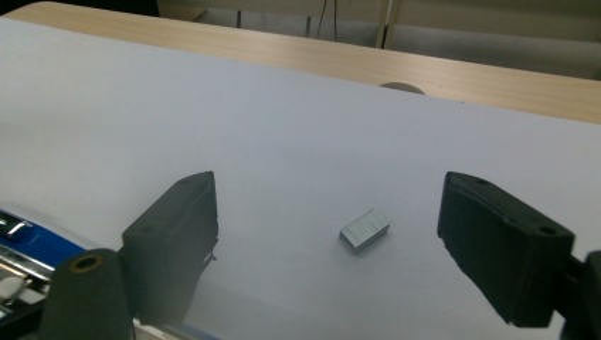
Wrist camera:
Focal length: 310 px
Prompt: How far is the surface at 576,179 from where the picture was taken?
1: 19 cm 2: 31 cm
Response: 1

Prompt: Work out how far the surface at 136,27 is from the camera's viewpoint.
1: 8 cm 2: 13 cm 3: 22 cm 4: 38 cm
Response: 4

Prompt: Checking: how far is the surface at 319,17 from the surface at 389,143?
1: 85 cm 2: 124 cm
Response: 2

